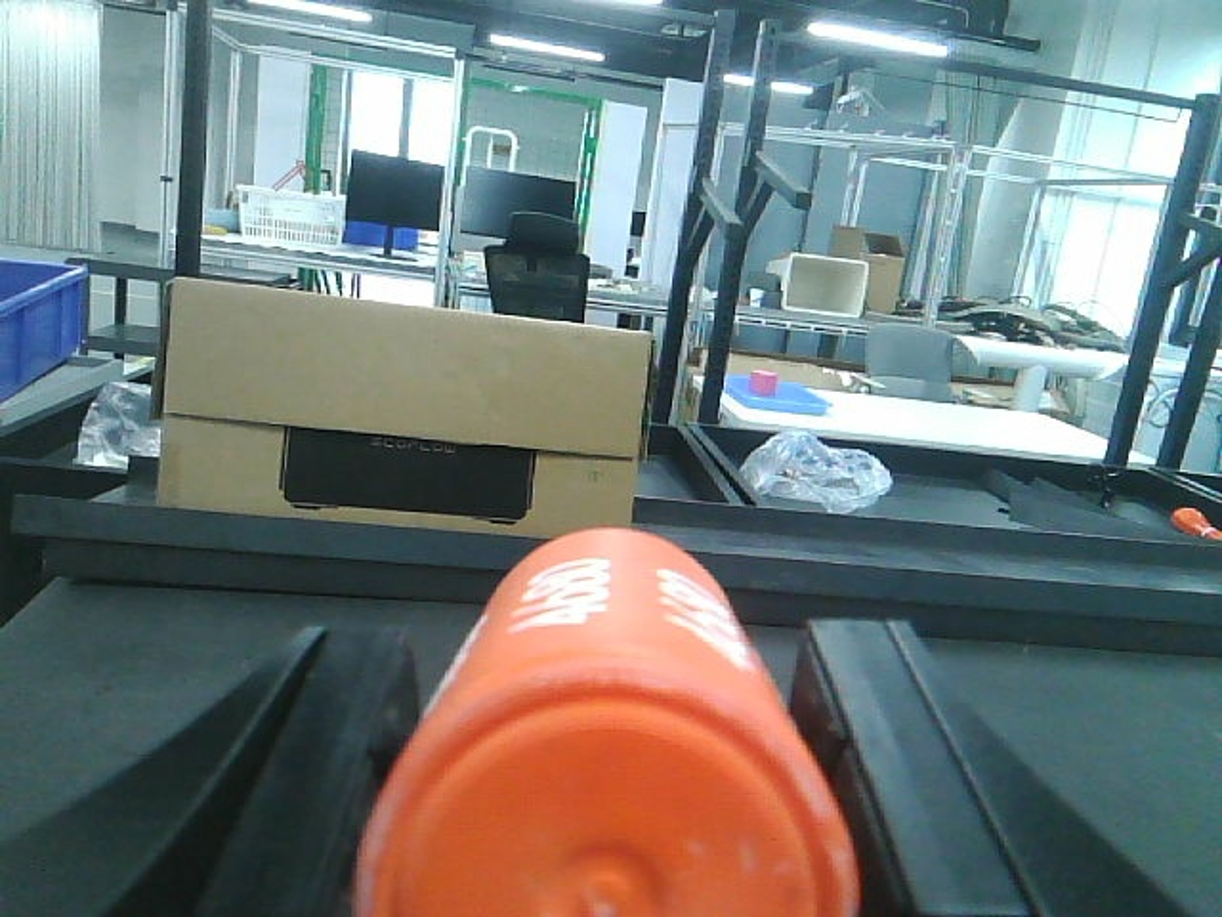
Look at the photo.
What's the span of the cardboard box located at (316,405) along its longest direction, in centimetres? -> about 43.8cm
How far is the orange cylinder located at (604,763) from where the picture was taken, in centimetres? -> about 8.1cm
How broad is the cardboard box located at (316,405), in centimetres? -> about 20.5cm
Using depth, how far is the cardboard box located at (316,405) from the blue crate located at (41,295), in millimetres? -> about 768mm
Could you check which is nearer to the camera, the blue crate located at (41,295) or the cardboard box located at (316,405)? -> the cardboard box
